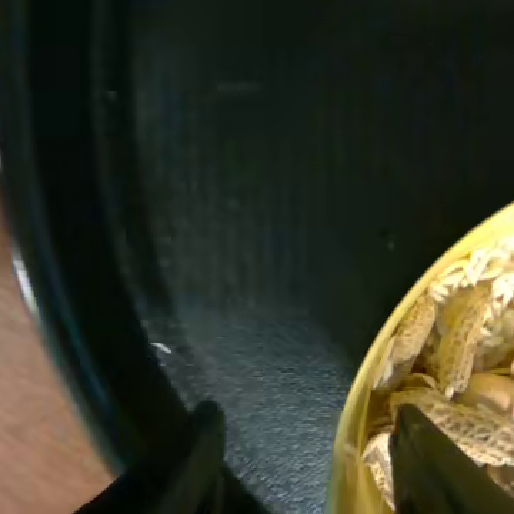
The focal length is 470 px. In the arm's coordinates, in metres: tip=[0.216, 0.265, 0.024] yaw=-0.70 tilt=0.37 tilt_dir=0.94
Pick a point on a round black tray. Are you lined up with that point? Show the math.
Round black tray: pixel (209, 214)
Going straight down, the gripper lands at: (307, 376)
Gap right in the image ≈ -0.027 m
Gap up in the image ≈ 0.044 m
Image right, in the arm's axes = (cos(yaw), sin(yaw)) = (cos(-0.70), sin(-0.70)) = (0.765, -0.644)
Image up, in the arm's axes = (-sin(yaw), cos(yaw)) = (0.644, 0.765)
Move = gap right · image right + gap up · image up = -0.027 · (0.765, -0.644) + 0.044 · (0.644, 0.765) = (0.008, 0.051) m
Goal = tip + move = (0.216, 0.265) + (0.008, 0.051) = (0.224, 0.316) m
Distance to move = √(0.008² + 0.051²) = 0.052 m
Lined up (within 0.02 m)? 0.052 ≥ 0.02, so no
